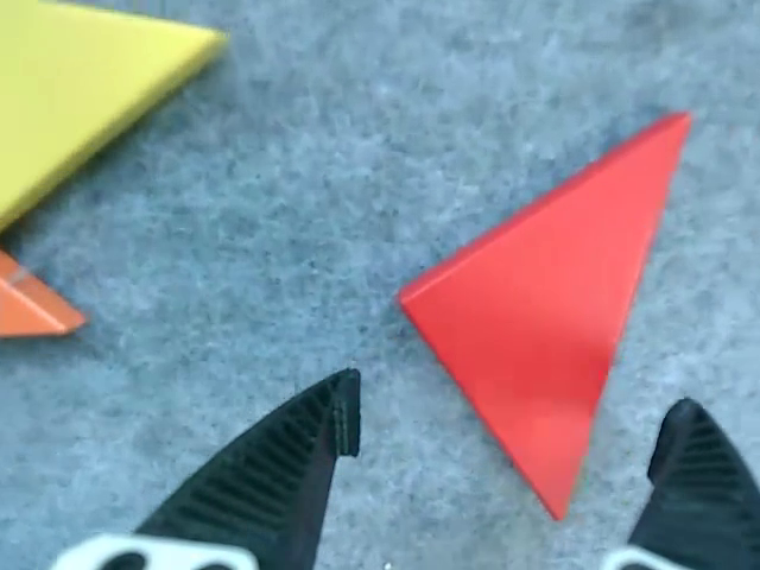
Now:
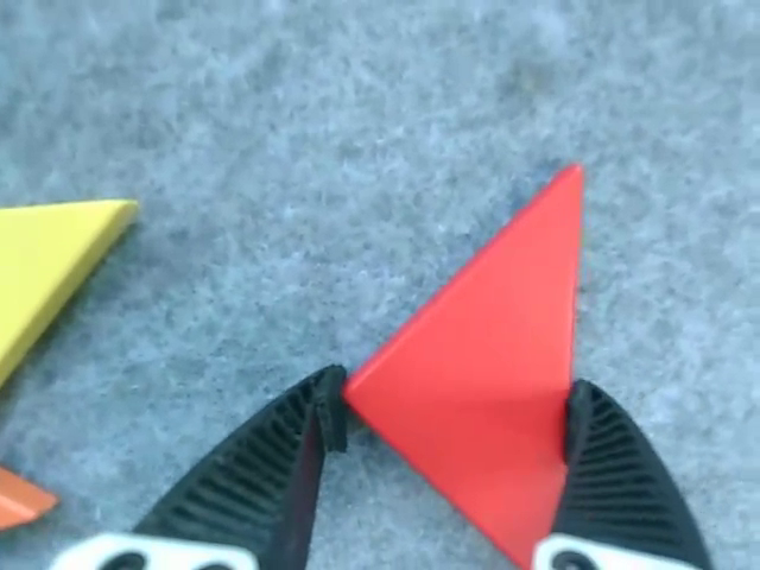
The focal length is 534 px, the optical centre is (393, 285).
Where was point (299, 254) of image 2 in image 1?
[380, 138]
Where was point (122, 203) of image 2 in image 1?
[210, 36]
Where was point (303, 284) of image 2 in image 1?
[375, 169]
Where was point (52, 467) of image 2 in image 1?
[85, 287]
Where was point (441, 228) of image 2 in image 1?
[528, 148]
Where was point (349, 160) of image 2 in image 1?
[457, 52]
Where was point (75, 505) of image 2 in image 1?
[101, 328]
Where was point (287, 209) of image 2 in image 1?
[381, 87]
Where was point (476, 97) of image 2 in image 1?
[604, 20]
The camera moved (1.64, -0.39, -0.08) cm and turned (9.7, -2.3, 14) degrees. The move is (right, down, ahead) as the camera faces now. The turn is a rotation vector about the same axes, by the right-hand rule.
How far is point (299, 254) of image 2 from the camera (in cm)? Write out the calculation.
Same point in image 1: (380, 138)
Lens distortion: small
Without the rotation = (380, 138) rotated by (-9.7, 2.3, -14) degrees = (378, 236)
Parallax in x = 378 - 299 = 79 px
Pixels from centre = 378 - 393 = -15 px
Depth = (focal length * move right - pixels from centre * move ahead) / parallax = (534 * 1.64 - (-15) * (-0.08)) / 79 = (875.76 - 1.2) / 79 = 874.56 / 79 = 11.1 cm
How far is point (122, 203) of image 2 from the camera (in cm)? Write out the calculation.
Same point in image 1: (210, 36)
Lens distortion: small
Without the rotation = (210, 36) rotated by (-9.7, 2.3, -14) degrees = (202, 185)
Parallax in x = 202 - 122 = 80 px
Pixels from centre = 202 - 393 = -191 px
Depth = (focal length * move right - pixels from centre * move ahead) / parallax = (534 * 1.64 - (-191) * (-0.08)) / 80 = (875.76 - 15.28) / 80 = 860.48 / 80 = 10.8 cm
